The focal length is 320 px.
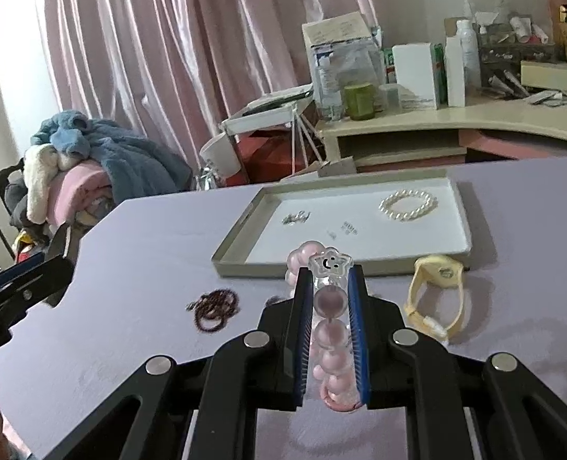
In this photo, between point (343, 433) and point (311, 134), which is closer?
point (343, 433)

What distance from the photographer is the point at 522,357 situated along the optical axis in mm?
191

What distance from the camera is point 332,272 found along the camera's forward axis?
0.405 ft

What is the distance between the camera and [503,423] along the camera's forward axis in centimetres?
4.3

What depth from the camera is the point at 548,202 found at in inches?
12.49

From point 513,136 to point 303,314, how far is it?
2.655 ft

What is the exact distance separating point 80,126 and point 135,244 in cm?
83.3

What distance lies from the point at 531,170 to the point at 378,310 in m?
0.48

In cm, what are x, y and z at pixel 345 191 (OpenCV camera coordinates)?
(9.4, -5.9, 48.4)

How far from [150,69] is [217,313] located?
3.970 feet

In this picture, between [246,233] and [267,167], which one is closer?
[246,233]

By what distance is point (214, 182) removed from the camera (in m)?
1.06

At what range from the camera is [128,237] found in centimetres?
58.9

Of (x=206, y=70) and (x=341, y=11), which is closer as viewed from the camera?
(x=341, y=11)

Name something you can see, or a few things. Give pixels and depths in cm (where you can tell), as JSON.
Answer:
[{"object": "cluttered desk", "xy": [488, 117], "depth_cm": 64.2}, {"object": "pink bead bracelet", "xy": [330, 342]}, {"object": "pearl bracelet", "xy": [407, 204]}, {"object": "yellow band", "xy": [436, 292]}, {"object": "flat tray", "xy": [232, 252], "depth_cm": 42.7}]

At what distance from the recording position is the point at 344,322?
0.395 feet

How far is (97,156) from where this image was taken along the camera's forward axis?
41.26 inches

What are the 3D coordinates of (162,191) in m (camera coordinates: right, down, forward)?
(-0.497, -0.144, 1.252)
